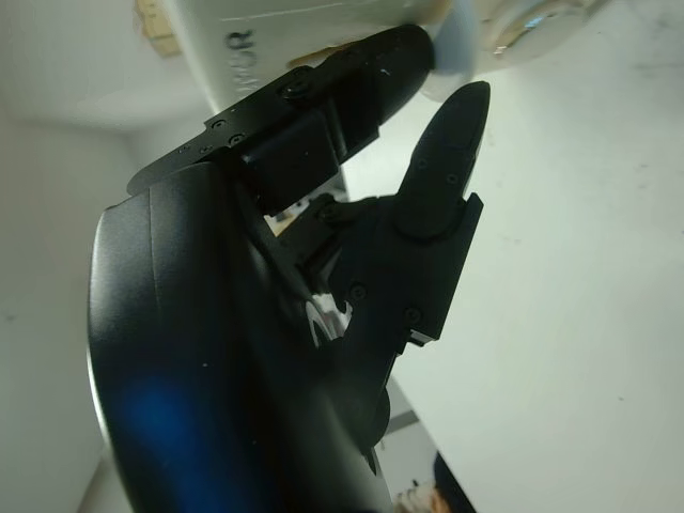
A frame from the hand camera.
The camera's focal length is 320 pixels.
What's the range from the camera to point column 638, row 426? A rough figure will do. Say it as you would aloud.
one hundred eighty-seven millimetres
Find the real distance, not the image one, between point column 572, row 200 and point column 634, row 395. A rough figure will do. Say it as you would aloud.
one hundred twenty-three millimetres
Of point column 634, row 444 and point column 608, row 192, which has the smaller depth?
point column 608, row 192
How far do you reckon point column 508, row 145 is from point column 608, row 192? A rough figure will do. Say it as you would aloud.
sixty-five millimetres
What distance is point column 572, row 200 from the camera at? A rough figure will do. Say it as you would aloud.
one hundred seventy-nine millimetres
